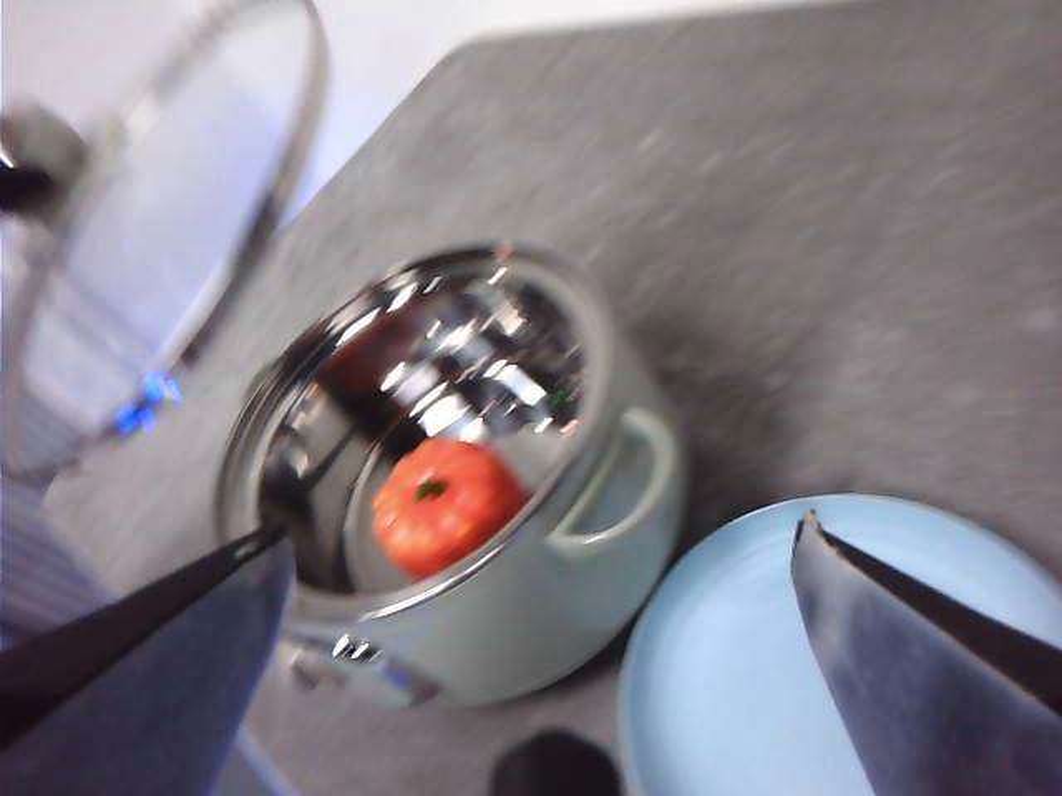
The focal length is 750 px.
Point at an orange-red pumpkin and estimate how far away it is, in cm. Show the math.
Position in the image: (445, 503)
Edges: (380, 547), (498, 458)
Size in pixels = √((498 − 380)² + (547 − 458)²) = 148 px
Physical size ≈ 7.7 cm
Depth = focal length × physical size ÷ size in pixels = 750 × 7.7 ÷ 148 = 39.0 cm
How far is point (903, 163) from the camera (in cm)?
51.9
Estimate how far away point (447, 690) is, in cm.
37.1
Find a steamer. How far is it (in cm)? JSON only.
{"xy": [483, 549], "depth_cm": 31.4}
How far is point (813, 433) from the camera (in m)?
0.428
